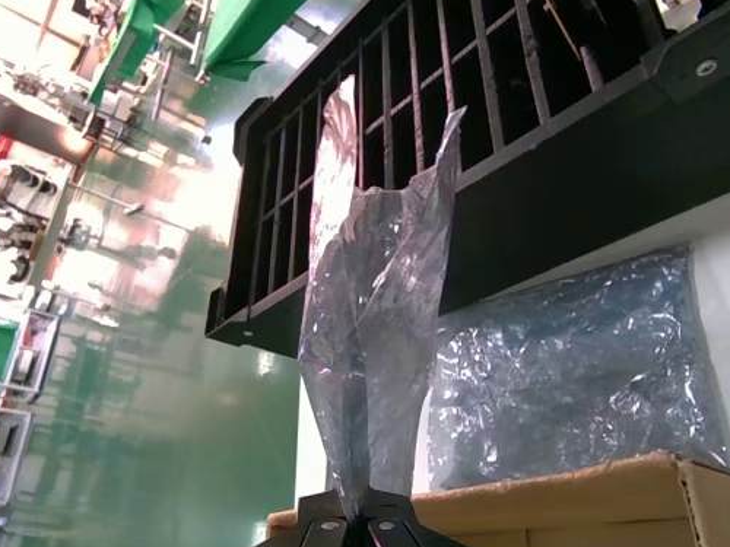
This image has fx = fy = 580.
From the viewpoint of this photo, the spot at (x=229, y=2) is 180.7 centimeters away.
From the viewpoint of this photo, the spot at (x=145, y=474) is 339.9 centimeters away.
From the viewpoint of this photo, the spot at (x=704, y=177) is 40.3 centimeters away.
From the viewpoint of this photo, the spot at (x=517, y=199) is 41.6 centimeters away.
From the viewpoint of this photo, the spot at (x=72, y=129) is 647.3 centimeters away.
